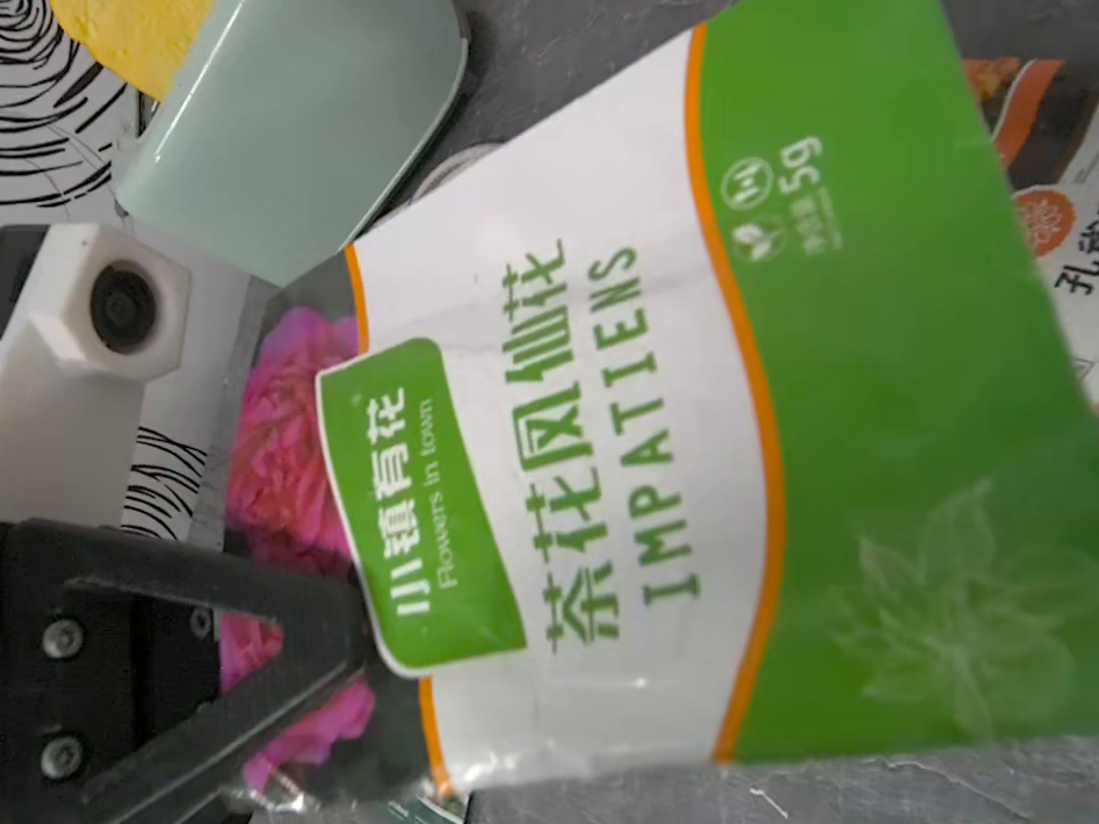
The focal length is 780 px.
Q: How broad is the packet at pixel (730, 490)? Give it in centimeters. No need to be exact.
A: Roughly 11 centimeters.
